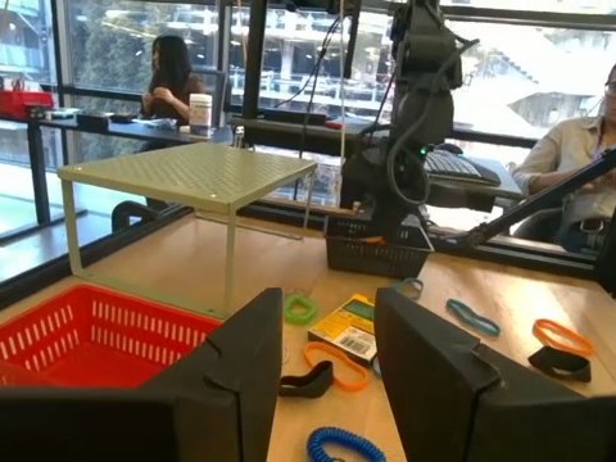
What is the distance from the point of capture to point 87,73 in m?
3.312

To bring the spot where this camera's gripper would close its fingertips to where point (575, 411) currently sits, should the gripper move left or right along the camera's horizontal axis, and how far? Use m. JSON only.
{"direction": "right", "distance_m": 0.022}

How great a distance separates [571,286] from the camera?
66.3 cm

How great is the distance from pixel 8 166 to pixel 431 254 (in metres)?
4.019

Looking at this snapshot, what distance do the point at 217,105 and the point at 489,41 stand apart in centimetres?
191.3

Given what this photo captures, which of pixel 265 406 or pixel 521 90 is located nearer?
pixel 265 406

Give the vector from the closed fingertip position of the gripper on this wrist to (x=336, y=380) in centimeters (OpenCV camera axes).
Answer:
(2.1, 11.5, 26.6)

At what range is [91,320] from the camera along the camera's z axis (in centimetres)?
36.7

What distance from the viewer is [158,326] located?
1.119 feet

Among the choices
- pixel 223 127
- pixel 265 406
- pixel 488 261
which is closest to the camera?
pixel 265 406

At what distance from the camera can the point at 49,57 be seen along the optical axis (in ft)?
10.853

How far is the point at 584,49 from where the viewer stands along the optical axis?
9.016 feet

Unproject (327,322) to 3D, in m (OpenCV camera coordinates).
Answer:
(0.021, 0.099, 0.450)

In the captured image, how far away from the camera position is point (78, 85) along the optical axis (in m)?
3.348

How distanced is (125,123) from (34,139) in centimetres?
83.9

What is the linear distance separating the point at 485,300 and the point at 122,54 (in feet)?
11.478

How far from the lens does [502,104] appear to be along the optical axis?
2.932 m

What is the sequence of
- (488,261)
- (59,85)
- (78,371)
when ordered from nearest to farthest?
(78,371) < (488,261) < (59,85)

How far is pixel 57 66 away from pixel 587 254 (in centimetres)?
391.0

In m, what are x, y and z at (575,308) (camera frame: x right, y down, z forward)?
(0.370, 0.108, 0.587)

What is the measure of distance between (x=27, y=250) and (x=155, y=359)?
2508mm

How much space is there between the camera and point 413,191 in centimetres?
54.8

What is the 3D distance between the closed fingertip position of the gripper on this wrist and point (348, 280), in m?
0.479

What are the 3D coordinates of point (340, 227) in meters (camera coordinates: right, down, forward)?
(0.052, -0.005, 0.683)

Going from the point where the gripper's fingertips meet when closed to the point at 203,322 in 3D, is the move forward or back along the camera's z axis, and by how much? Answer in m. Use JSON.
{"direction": "forward", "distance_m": 0.214}

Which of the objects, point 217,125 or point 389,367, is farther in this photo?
point 217,125

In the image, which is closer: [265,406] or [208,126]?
[265,406]
